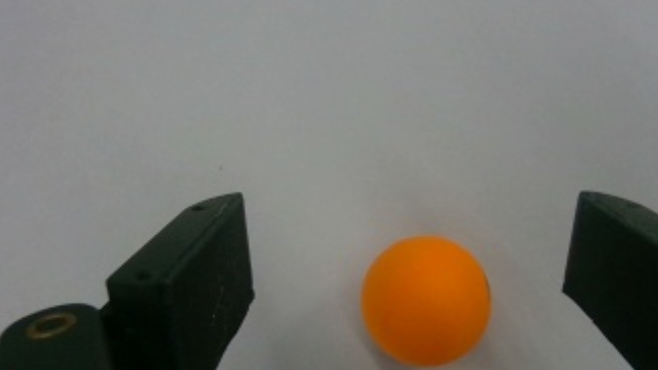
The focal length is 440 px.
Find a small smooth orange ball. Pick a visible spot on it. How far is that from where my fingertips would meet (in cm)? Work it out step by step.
Where the fingertips would meet: at (412, 253), depth ≈ 11.2 cm
Small smooth orange ball: at (426, 300), depth ≈ 12.3 cm
Ahead = object depth - fingertip depth = 12.3 - 11.2 = 1.1 cm
Right of the fingertips ≈ 0.5 cm
Down from the fingertips ≈ 1.4 cm
Total distance = √(ahead² + right² + down²) = √(1.1² + 0.5² + 1.4²) = 1.8 cm
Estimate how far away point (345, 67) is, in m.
0.178
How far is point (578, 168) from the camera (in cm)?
16.3
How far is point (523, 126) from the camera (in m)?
0.168
